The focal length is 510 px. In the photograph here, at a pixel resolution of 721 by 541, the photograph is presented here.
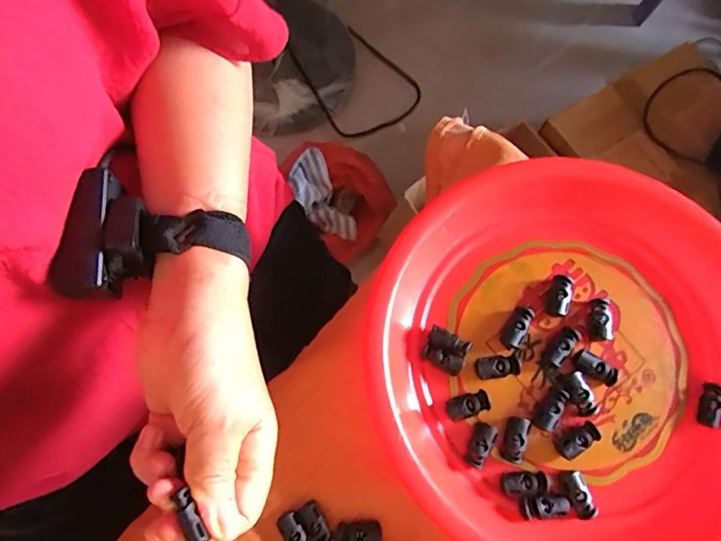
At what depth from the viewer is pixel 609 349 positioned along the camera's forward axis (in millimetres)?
339

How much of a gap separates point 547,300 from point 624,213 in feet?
0.271

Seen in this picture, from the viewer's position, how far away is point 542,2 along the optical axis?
3.578 feet

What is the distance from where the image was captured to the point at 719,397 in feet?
1.084

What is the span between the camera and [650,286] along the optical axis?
0.355 metres

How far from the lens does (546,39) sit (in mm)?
1083

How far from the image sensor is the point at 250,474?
26.3 centimetres

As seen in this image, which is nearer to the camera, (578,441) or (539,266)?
(578,441)

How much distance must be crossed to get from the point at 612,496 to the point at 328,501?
17.5cm

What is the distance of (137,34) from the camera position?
248mm

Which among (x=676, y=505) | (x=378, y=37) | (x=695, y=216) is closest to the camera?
(x=676, y=505)

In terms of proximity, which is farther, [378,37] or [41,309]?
[378,37]

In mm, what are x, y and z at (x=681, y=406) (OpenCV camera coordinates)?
(206, 87, 335)

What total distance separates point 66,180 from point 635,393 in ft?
1.152

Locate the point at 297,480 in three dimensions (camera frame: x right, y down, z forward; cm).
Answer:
(-4.0, 13.4, 32.5)

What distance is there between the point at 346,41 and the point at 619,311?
82.5cm

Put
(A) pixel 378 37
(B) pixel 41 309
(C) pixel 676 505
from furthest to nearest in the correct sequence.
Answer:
(A) pixel 378 37, (C) pixel 676 505, (B) pixel 41 309

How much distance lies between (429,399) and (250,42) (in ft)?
0.808

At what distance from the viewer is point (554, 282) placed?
348 mm

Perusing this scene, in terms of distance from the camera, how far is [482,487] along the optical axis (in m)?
0.315

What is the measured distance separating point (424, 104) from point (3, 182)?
90.0 centimetres

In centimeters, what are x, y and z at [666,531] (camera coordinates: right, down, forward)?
(17.8, 15.2, 30.4)

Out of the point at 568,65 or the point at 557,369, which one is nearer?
the point at 557,369
